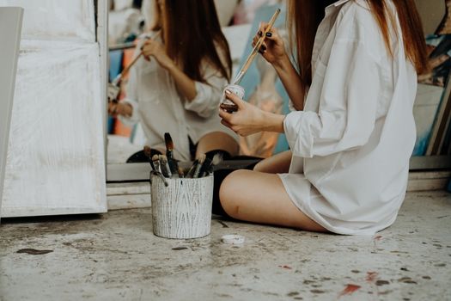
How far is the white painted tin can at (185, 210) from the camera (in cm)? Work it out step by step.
Edge pixels: (183, 177), (182, 239)
True span across the line of sight ≈ 22.5 cm
Span in the image = sqrt((183 - 182)^2 + (239 - 177)^2) = 62 px
Focal length ≈ 630 px
Distance from the camera = focal length * true span / span in the image = 630 * 22.5 / 62 = 228.6 cm
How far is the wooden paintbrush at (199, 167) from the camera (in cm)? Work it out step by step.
Edge pixels: (203, 154), (197, 178)
True span across the line of sight ≈ 8.9 cm
Span in the image = sqrt((203 - 197)^2 + (178 - 154)^2) = 25 px
Distance from the camera = focal length * true span / span in the image = 630 * 8.9 / 25 = 224.3 cm
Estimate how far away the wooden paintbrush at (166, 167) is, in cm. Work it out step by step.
Edge pixels: (161, 155), (168, 177)
True span across the line of sight ≈ 8.6 cm
Span in the image = sqrt((168 - 161)^2 + (177 - 155)^2) = 23 px
Distance from the camera = focal length * true span / span in the image = 630 * 8.6 / 23 = 235.6 cm
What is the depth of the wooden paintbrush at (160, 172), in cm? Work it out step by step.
Edge pixels: (159, 154), (166, 186)
True span across the line of sight ≈ 12.1 cm
Span in the image = sqrt((166 - 159)^2 + (186 - 154)^2) = 33 px
Distance from the camera = focal length * true span / span in the image = 630 * 12.1 / 33 = 231.0 cm
